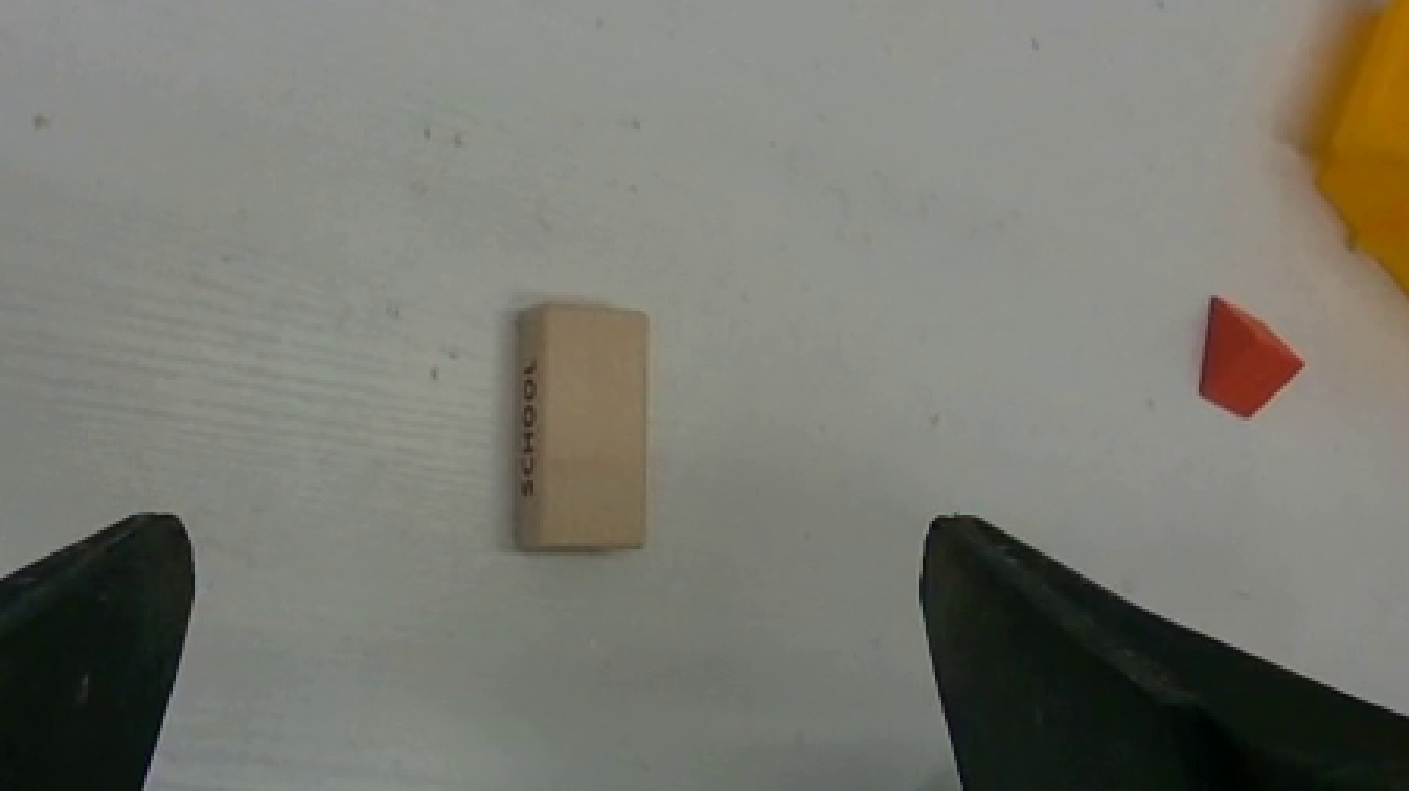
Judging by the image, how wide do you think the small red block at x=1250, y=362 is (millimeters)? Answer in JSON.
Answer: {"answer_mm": 33}
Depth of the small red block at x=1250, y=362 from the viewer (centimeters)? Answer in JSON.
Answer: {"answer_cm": 43.6}
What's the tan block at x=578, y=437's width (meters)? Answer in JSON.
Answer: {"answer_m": 0.032}
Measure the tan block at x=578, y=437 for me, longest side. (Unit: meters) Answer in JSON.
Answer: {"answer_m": 0.059}
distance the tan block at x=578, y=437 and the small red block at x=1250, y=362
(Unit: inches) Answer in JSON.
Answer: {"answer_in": 10.9}
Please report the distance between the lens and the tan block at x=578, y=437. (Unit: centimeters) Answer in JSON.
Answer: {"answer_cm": 29.6}
